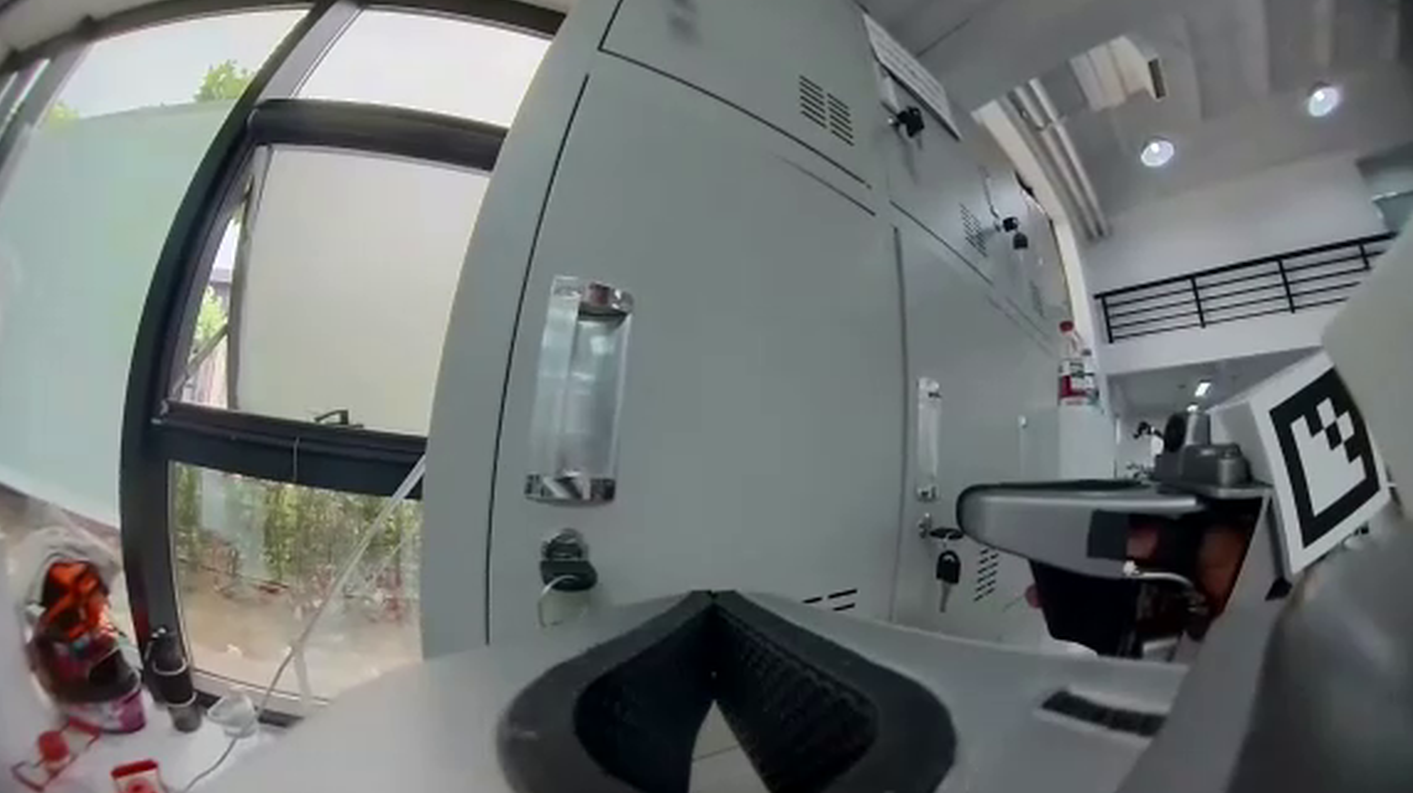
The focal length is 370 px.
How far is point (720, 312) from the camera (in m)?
0.213
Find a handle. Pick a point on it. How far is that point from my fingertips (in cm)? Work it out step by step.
Where the fingertips would meet: at (730, 583), depth ≈ 11.0 cm
Handle: at (579, 389), depth ≈ 17.2 cm
Ahead = object depth - fingertip depth = 17.2 - 11.0 = 6.2 cm
Right of the fingertips ≈ -6.8 cm
Down from the fingertips ≈ -6.4 cm
Straight-line distance = √(ahead² + right² + down²) = √(6.2² + (-6.8)² + (-6.4)²) = 11.2 cm
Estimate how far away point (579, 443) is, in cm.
17.0
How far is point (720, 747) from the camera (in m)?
0.201
